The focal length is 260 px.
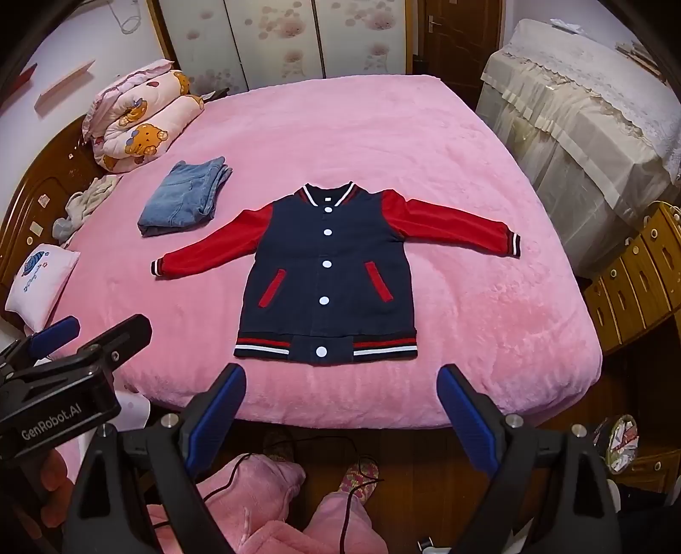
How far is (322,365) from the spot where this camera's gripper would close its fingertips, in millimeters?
291

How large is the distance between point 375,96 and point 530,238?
95.0 centimetres

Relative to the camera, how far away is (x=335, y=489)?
70.3 cm

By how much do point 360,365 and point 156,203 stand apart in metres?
0.727

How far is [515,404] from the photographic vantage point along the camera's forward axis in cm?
35.5

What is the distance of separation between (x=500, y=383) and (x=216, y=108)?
71.27 inches

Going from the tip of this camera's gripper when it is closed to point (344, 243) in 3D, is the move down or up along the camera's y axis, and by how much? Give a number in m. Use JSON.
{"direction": "up", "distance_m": 0.134}

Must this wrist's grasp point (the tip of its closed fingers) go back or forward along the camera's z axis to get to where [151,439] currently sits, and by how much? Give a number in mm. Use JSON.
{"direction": "back", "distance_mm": 69}

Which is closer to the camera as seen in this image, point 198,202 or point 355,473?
point 198,202

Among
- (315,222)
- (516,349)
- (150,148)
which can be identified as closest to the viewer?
(516,349)

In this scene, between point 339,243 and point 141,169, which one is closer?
point 339,243

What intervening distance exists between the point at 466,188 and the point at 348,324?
460 mm

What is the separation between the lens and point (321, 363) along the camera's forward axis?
402mm

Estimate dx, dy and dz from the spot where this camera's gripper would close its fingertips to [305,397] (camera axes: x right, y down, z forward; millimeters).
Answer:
(-58, 132, 266)

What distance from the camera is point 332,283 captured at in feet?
1.531

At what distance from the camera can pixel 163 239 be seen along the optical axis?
59.9 centimetres

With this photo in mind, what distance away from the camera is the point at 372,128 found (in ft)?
2.514

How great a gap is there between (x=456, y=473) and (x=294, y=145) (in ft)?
4.075

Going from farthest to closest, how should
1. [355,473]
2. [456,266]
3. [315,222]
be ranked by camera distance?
[355,473], [315,222], [456,266]

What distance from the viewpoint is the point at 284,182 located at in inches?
25.45

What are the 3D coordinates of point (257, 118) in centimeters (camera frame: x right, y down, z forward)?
(-37.9, -78.9, 94.9)

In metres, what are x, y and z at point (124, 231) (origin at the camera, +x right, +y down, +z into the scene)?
(-0.751, -0.213, 0.658)

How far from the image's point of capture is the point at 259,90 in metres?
1.205

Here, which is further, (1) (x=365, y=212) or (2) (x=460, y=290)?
(1) (x=365, y=212)

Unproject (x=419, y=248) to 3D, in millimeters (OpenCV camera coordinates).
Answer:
(154, -87, 495)

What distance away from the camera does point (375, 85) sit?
103.2 cm

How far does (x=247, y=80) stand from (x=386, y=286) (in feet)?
7.680
